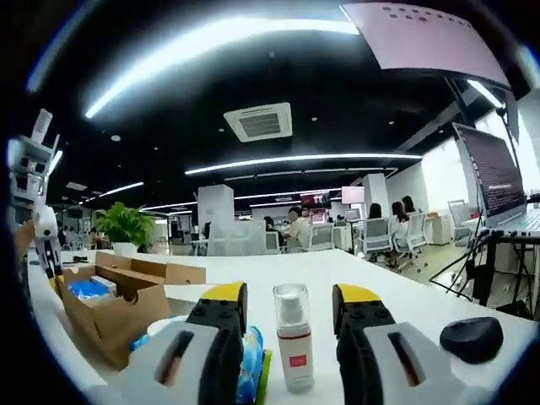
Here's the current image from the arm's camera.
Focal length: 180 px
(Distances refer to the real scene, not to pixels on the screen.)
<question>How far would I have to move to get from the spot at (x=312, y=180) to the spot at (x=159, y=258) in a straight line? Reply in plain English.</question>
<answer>Roughly 4.69 m in a straight line.</answer>
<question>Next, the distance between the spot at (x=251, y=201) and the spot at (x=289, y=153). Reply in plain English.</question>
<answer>Approximately 1.82 m.</answer>
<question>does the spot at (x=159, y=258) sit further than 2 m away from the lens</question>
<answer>no</answer>
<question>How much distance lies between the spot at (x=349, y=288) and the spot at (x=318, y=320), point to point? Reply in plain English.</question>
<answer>~0.23 m</answer>
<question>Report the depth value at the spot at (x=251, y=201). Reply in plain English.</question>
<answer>I'd estimate 5.00 m.</answer>
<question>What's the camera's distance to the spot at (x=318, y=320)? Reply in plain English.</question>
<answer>About 0.27 m from the camera.</answer>
